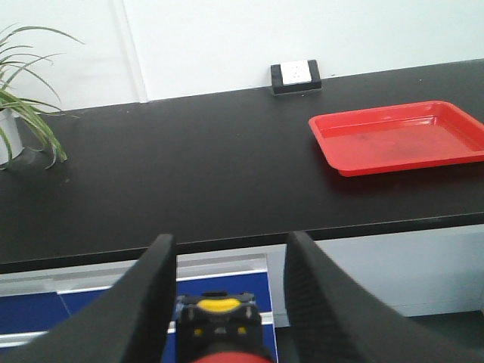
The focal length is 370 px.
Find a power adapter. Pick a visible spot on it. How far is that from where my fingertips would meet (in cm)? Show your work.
Where the fingertips would meet: pixel (234, 257), depth ≈ 12.0 cm
Power adapter: pixel (298, 76), depth ≈ 116.1 cm
Forward = object depth - fingertip depth = 116.1 - 12.0 = 104.1 cm
Right of the fingertips ≈ 20.0 cm
Down from the fingertips ≈ -30.6 cm
Total distance = √(forward² + right² + down²) = √(104.1² + 20.0² + (-30.6)²) = 110.3 cm
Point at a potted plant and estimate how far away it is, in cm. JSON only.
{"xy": [16, 56], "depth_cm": 118.2}
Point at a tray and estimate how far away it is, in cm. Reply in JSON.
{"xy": [427, 134], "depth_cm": 81.7}
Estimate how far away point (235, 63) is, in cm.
120.9
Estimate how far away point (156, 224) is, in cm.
66.6
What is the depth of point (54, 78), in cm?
122.5
